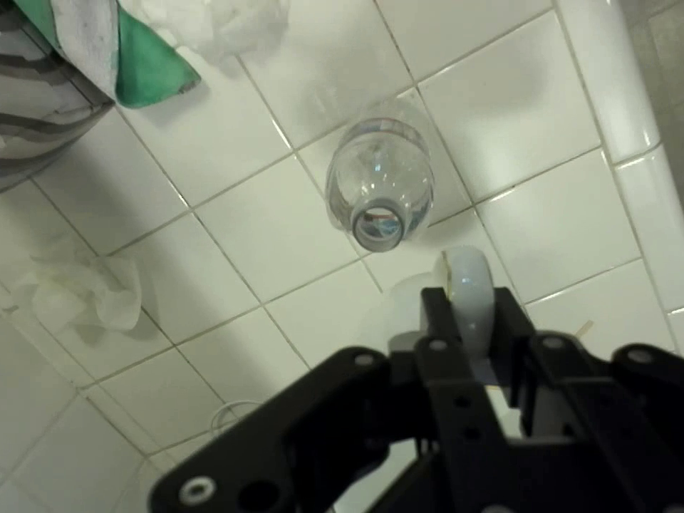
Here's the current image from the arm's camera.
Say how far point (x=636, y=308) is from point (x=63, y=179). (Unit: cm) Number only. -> 52.6
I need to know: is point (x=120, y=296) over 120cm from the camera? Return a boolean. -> False
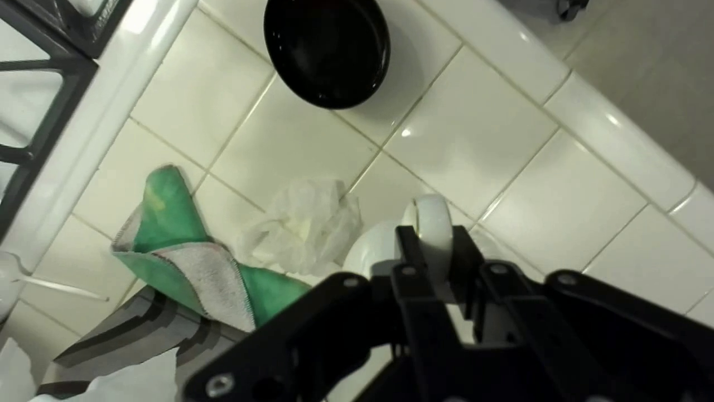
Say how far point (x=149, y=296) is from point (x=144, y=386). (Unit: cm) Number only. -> 13.9
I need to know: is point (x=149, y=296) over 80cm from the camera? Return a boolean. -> False
